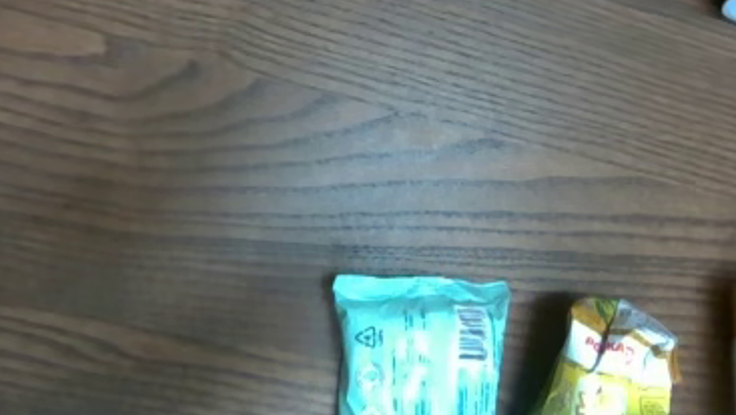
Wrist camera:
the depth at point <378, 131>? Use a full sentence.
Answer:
The camera sees point <378, 131> at a depth of 12.1 in.
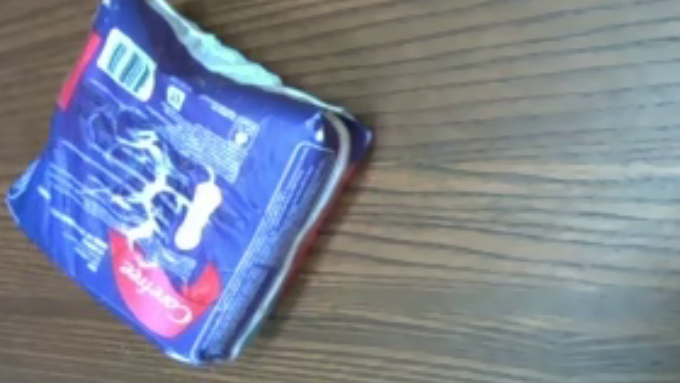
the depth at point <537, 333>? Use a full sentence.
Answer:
The camera sees point <537, 333> at a depth of 13.3 in.
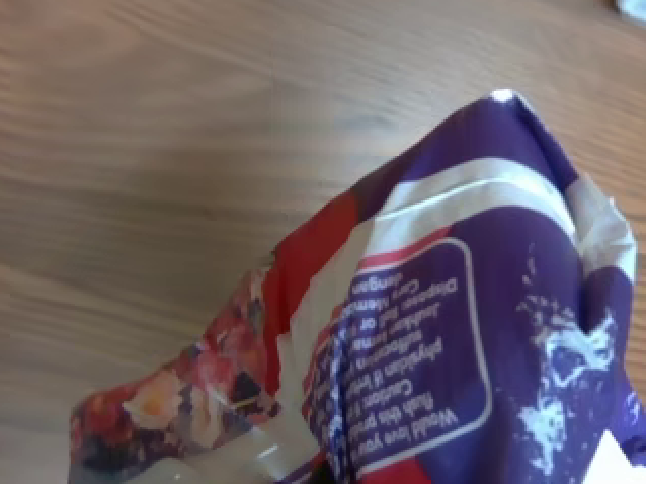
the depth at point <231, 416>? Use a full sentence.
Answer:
The camera sees point <231, 416> at a depth of 4.6 in.
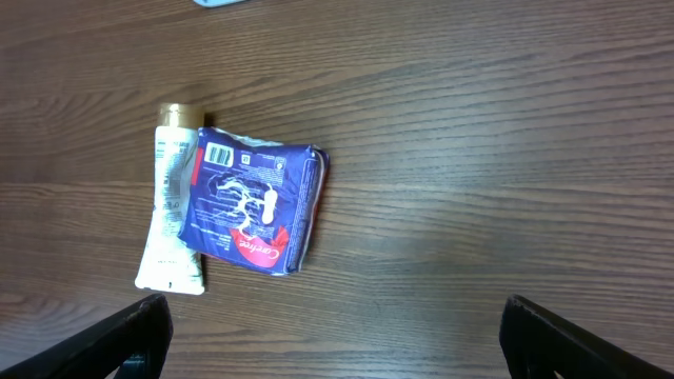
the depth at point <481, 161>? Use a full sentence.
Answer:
The camera sees point <481, 161> at a depth of 12.6 in.
